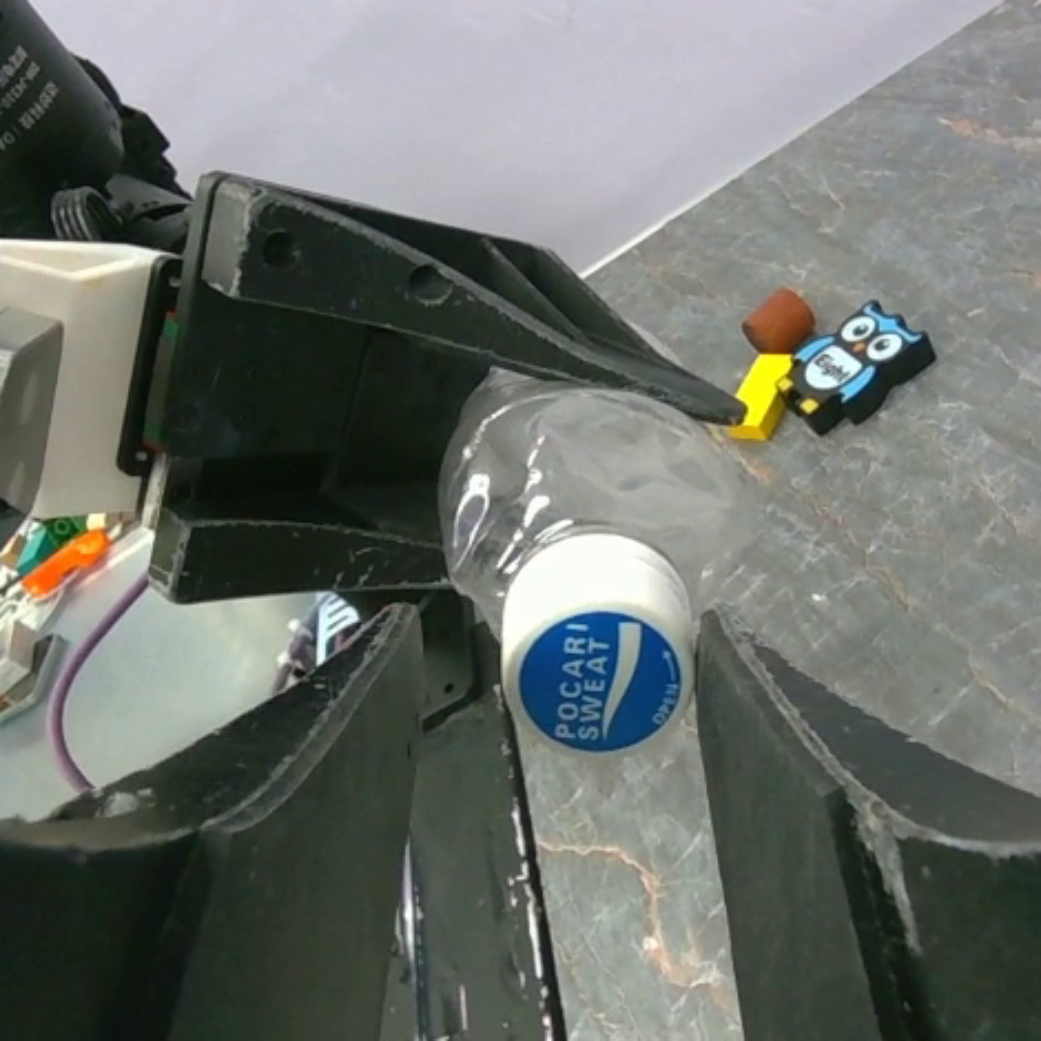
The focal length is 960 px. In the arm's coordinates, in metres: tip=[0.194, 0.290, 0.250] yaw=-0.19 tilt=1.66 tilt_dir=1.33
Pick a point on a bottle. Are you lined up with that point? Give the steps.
Bottle: at (596, 499)
Where the gripper would land if it went straight down: (948, 1034)
Gap right in the image ~ 0.004 m
Gap up in the image ~ 0.031 m
Image right, in the arm's axes = (cos(yaw), sin(yaw)) = (cos(-0.19), sin(-0.19)) = (0.982, -0.189)
Image up, in the arm's axes = (-sin(yaw), cos(yaw)) = (0.189, 0.982)
Move = gap right * image right + gap up * image up = 0.004 * (0.982, -0.189) + 0.031 * (0.189, 0.982) = (0.010, 0.030) m
Target = tip + move = (0.194, 0.290) + (0.010, 0.030) = (0.204, 0.320) m
Length of the move = sqrt(0.010**2 + 0.030**2) = 0.032 m
Lined up (within 0.02 m)? 0.032 >= 0.02, so no
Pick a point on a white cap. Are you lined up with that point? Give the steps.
White cap: at (596, 610)
Where the gripper would land if it went straight down: (948, 1034)
Gap right in the image ~ 0.009 m, ignoring height (the point only appears left of the landing spot because of the viewpoint)
Gap up in the image ~ -0.005 m, ignoring height (the point only appears above the landing spot because of the viewpoint)
Image right, in the arm's axes = (cos(yaw), sin(yaw)) = (cos(-0.19), sin(-0.19)) = (0.982, -0.189)
Image up, in the arm's axes = (-sin(yaw), cos(yaw)) = (0.189, 0.982)
Move = gap right * image right + gap up * image up = 0.009 * (0.982, -0.189) + (-0.005) * (0.189, 0.982) = (0.008, -0.007) m
Target = tip + move = (0.194, 0.290) + (0.008, -0.007) = (0.202, 0.283) m
Length of the move = sqrt(0.008**2 + (-0.007)**2) = 0.011 m
Lined up (within 0.02 m)? 0.011 < 0.02, so yes
